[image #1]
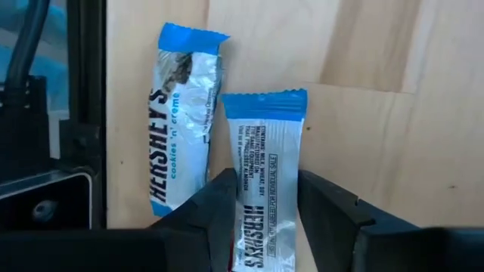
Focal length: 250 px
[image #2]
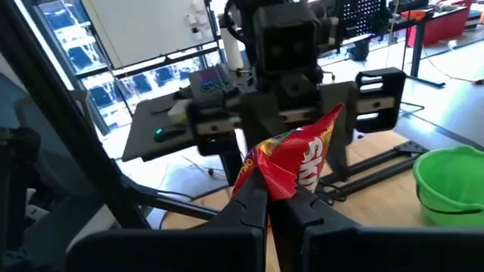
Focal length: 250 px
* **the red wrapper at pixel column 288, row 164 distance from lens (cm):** 10
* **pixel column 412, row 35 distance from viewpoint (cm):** 301
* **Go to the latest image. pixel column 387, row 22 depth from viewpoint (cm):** 206
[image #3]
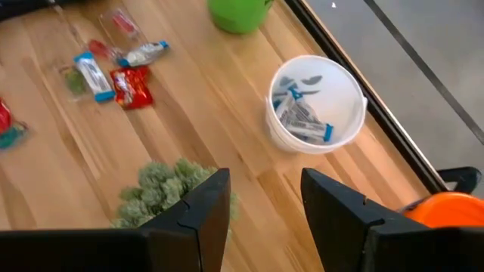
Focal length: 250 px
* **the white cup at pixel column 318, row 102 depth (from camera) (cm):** 45
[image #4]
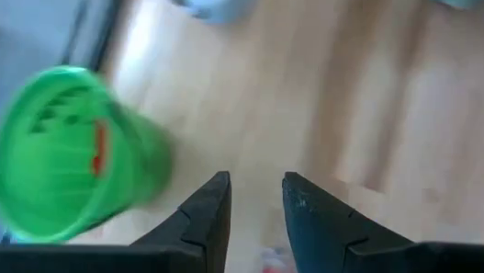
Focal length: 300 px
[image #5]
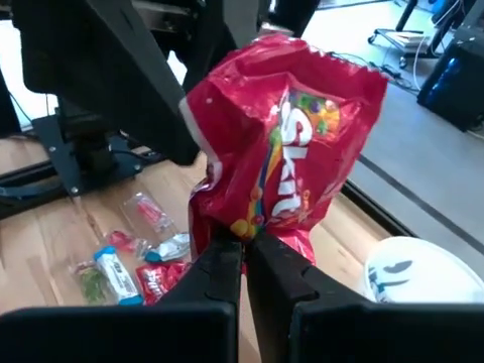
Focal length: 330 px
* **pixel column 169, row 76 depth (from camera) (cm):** 9
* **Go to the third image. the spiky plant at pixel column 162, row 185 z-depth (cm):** 28
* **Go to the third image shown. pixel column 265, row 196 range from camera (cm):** 42
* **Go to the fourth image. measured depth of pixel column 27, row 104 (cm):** 30
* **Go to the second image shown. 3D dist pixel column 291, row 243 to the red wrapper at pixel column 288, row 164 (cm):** 3
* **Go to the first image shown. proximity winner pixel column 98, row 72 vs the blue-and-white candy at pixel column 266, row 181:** blue-and-white candy at pixel column 266, row 181
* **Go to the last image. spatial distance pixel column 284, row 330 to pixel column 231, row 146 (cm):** 5
